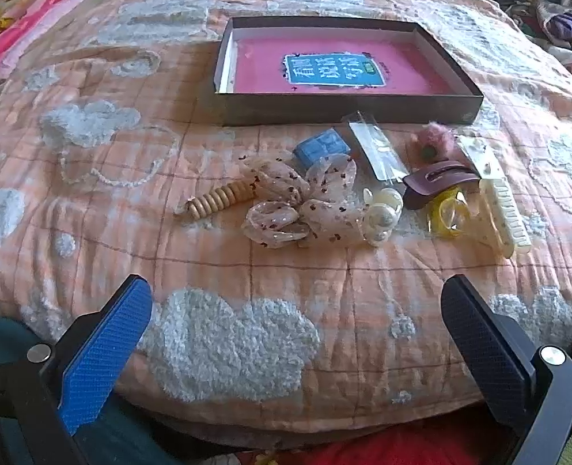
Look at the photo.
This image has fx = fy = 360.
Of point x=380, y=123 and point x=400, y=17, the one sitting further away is point x=400, y=17.
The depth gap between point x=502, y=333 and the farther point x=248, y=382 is 17.3 cm.
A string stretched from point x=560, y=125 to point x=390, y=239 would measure 35.8 cm.
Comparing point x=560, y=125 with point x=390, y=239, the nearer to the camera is point x=390, y=239.
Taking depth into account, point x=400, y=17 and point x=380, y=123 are 36.6 cm apart.
